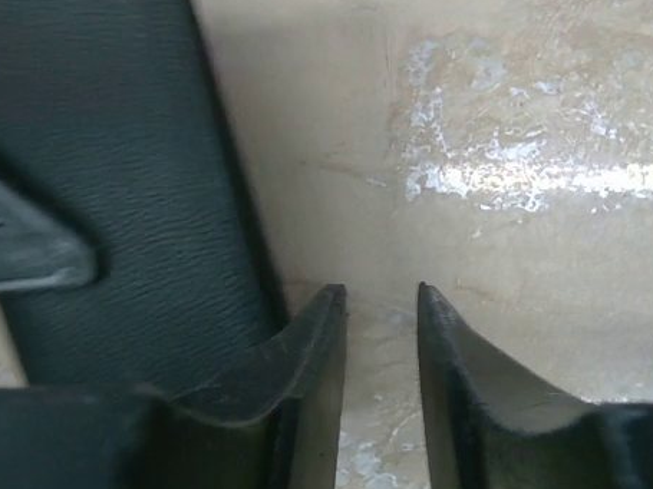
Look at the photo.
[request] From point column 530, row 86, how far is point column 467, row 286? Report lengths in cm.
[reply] 9 cm
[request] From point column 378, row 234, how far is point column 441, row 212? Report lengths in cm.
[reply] 3 cm
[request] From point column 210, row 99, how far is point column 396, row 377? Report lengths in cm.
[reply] 15 cm
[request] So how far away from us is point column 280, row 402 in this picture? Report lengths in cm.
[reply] 8 cm
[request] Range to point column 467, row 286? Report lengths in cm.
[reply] 25 cm
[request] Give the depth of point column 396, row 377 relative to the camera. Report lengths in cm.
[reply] 26 cm
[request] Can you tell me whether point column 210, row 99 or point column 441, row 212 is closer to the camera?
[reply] Point column 210, row 99
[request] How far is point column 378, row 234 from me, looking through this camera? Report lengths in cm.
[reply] 27 cm
